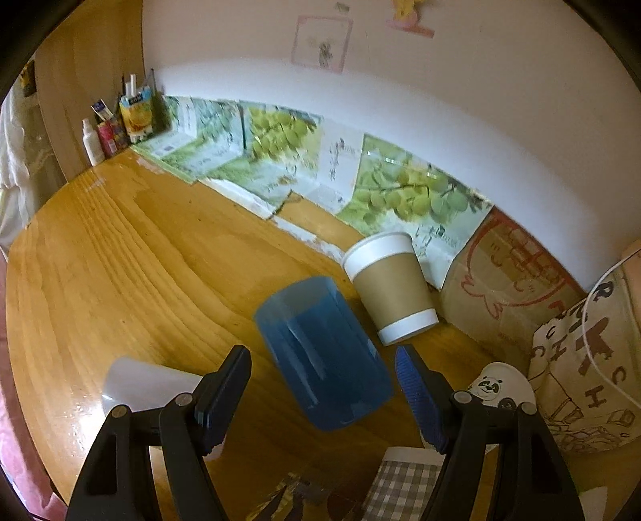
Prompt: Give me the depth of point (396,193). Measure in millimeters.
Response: 273 millimeters

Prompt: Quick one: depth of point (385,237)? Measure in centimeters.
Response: 20.1 centimeters

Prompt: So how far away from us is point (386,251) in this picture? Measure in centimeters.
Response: 19.7 centimeters

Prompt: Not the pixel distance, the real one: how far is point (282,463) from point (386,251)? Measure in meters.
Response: 0.191 meters

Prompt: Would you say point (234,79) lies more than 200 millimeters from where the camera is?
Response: yes

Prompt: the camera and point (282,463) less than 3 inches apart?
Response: no

